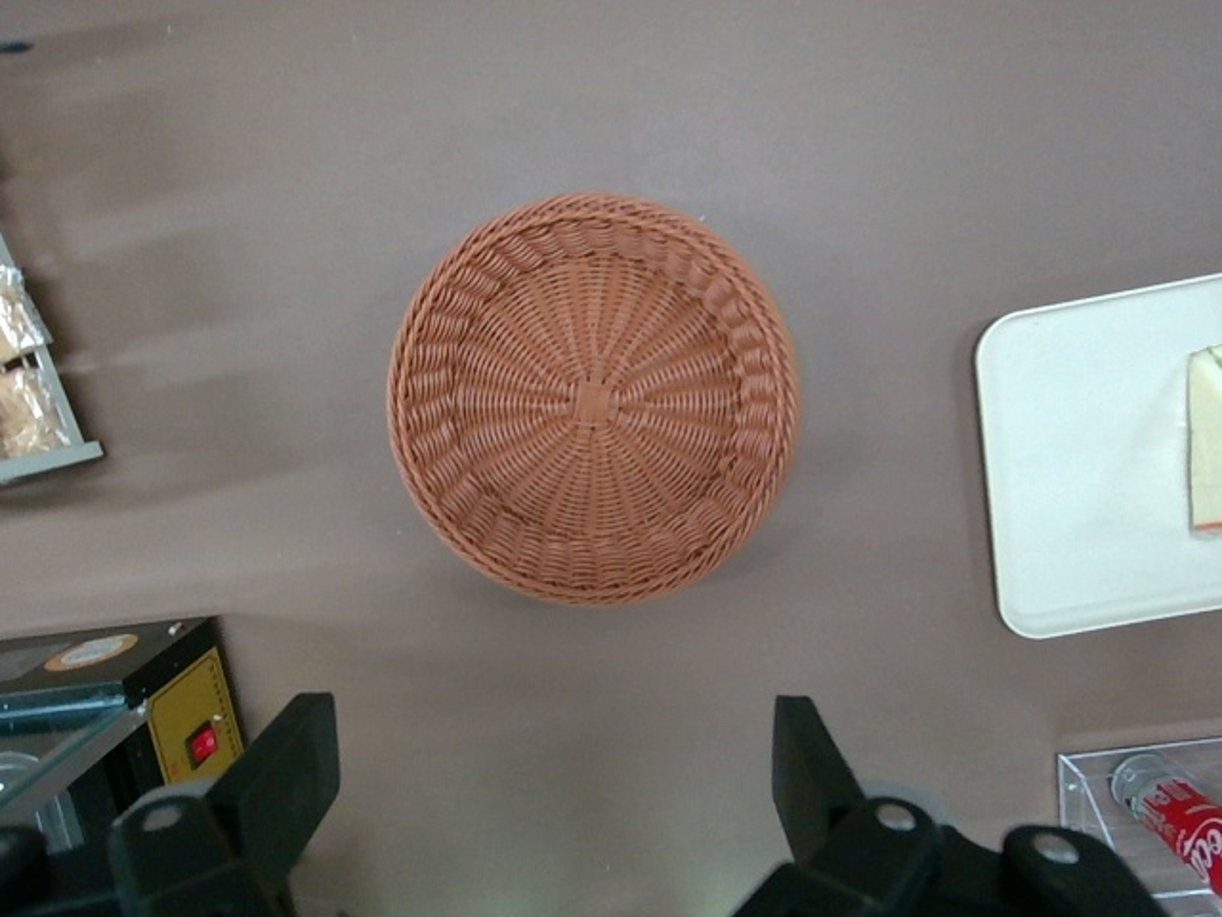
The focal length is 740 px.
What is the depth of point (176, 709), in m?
0.55
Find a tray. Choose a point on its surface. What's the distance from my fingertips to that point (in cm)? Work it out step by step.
Where the fingertips would meet: pixel (561, 705), depth ≈ 16.3 cm
Tray: pixel (1098, 459), depth ≈ 57.8 cm
Forward = object depth − fingertip depth = 57.8 − 16.3 = 41.5 cm
Right of the fingertips ≈ 39.1 cm
Down from the fingertips ≈ -6.0 cm
Total distance = √(forward² + right² + down²) = √(41.5² + 39.1² + (-6.0)²) = 57.3 cm
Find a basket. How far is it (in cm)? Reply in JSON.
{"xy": [592, 398], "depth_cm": 56.8}
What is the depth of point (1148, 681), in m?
0.61
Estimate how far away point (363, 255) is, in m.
0.56
